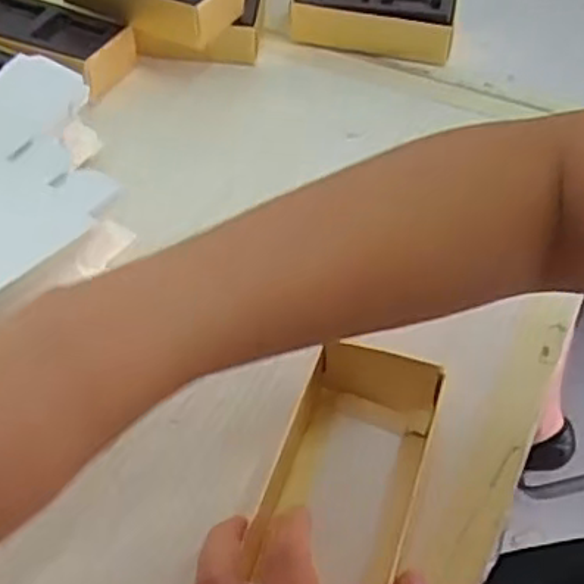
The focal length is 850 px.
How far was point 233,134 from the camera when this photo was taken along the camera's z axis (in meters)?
0.532

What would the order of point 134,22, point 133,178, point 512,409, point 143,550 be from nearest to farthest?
point 143,550
point 512,409
point 133,178
point 134,22

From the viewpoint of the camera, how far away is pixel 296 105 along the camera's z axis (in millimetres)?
558

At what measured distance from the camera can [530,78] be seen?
58.9 cm

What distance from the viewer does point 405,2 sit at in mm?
589

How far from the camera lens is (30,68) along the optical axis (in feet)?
1.554

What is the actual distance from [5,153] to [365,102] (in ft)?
0.782

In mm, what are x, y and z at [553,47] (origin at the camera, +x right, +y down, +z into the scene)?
(193, -180, 622)

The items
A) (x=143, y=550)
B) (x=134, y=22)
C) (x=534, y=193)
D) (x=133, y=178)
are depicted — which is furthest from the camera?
(x=134, y=22)

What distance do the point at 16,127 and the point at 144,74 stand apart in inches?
5.48

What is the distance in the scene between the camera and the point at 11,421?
0.719 ft

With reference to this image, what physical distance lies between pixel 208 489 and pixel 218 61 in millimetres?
328

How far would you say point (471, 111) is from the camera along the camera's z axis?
554 millimetres

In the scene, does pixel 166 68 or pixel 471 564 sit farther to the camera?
pixel 166 68

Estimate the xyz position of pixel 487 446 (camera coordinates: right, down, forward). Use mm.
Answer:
(88, 70, 389)

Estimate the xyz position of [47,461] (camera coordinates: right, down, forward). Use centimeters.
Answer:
(-6.4, 4.4, 22.3)

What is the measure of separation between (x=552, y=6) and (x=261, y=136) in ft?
0.950

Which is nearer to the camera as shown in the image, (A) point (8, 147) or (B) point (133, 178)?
(A) point (8, 147)

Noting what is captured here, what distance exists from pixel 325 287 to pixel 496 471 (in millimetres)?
148

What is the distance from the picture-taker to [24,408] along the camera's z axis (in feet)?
0.731

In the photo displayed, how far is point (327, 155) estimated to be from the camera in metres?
0.526

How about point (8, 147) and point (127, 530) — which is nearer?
point (127, 530)

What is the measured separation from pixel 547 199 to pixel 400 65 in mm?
314
